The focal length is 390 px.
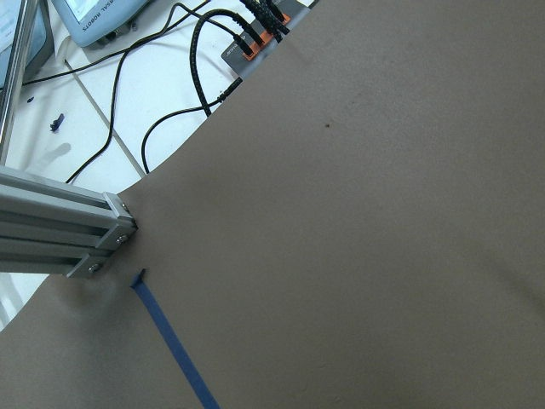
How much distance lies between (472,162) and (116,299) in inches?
10.68

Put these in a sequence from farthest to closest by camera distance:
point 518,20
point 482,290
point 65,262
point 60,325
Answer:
point 60,325, point 65,262, point 518,20, point 482,290

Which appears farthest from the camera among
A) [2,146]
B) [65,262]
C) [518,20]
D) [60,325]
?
[2,146]

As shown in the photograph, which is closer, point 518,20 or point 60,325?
point 518,20

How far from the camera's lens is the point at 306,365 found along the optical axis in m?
0.246

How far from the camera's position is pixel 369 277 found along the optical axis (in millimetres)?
243

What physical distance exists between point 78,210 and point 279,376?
0.554 feet

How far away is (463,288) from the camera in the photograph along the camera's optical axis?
0.223 m

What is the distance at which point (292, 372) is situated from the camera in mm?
249

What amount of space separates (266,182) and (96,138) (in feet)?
1.023

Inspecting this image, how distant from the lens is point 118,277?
1.021ft

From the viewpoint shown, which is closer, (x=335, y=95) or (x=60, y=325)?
(x=335, y=95)

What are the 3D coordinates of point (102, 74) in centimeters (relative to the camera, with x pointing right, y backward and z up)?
(-22.2, -51.1, 16.7)

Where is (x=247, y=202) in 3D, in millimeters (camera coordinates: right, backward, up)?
(-19, -284, 1)

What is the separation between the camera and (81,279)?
0.324 meters

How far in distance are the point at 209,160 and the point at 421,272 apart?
0.170 m

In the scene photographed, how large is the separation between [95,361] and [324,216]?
21.0 centimetres

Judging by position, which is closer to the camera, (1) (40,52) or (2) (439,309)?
(2) (439,309)

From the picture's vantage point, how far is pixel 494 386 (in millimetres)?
208

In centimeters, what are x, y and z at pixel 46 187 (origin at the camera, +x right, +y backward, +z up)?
(-14.2, -24.6, 1.0)

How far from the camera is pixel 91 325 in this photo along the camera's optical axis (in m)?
0.312

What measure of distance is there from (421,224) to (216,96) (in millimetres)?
283

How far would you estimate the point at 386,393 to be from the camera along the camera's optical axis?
0.227m
